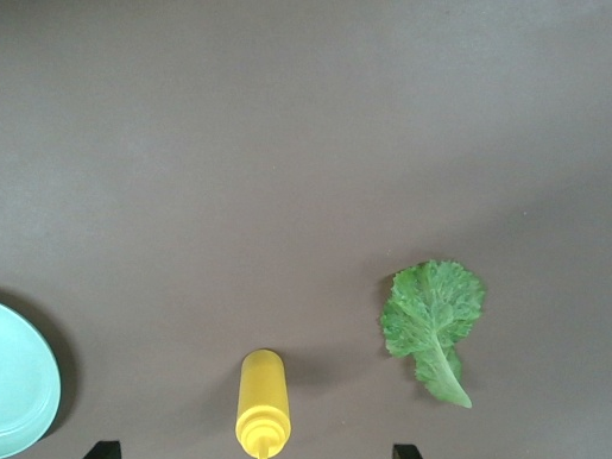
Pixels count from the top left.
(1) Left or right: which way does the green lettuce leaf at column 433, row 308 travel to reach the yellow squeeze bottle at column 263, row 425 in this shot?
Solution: left
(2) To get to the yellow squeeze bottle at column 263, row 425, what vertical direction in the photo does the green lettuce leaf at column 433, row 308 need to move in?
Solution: down
